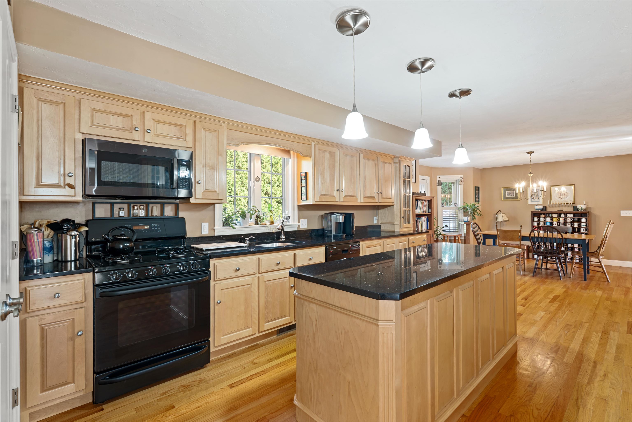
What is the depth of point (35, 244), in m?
1.925
